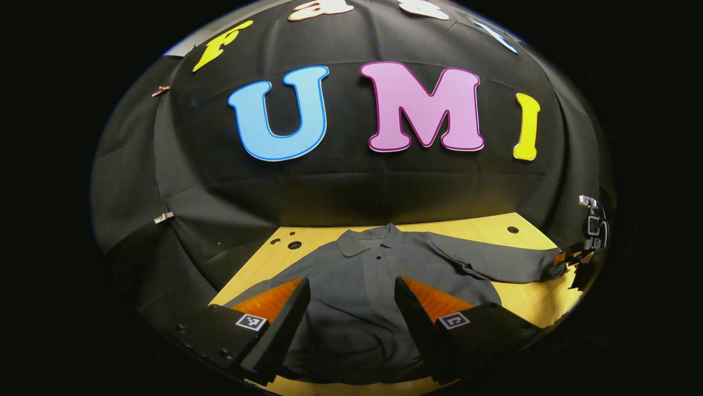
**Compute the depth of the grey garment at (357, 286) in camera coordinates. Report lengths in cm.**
36.6 cm

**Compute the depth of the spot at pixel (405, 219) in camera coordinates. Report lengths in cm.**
60.7 cm

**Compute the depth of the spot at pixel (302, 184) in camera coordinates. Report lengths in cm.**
55.1 cm

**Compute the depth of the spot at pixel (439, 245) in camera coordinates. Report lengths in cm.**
44.6 cm

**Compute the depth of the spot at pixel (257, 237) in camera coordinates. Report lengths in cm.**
72.4 cm

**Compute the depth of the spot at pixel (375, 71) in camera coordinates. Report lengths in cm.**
34.1 cm

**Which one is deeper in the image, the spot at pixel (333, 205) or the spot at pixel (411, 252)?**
the spot at pixel (333, 205)

